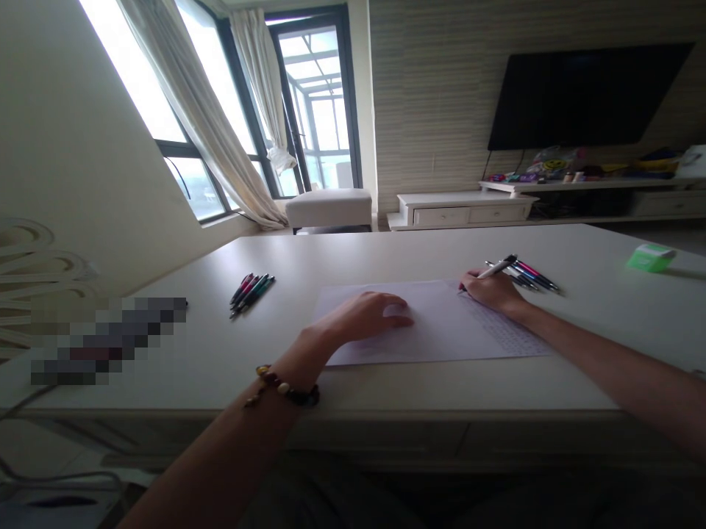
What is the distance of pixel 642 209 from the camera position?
160.0 cm

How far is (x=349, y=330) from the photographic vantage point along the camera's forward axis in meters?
0.27

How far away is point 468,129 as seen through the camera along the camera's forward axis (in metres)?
1.67

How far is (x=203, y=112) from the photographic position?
1.48 meters

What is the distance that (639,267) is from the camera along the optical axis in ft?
1.44

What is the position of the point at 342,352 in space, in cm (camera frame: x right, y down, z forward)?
(-1.2, 14.7, 29.8)

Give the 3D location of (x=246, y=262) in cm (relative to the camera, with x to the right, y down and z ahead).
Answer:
(-96.0, -2.8, 217.9)

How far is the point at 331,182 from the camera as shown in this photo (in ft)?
17.44

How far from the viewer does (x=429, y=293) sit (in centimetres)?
41.3

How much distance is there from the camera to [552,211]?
166.7 centimetres

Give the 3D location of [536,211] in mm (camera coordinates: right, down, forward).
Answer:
(1402, -530, 1686)

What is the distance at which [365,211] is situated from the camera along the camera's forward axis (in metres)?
1.94

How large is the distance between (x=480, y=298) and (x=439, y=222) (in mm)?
1410
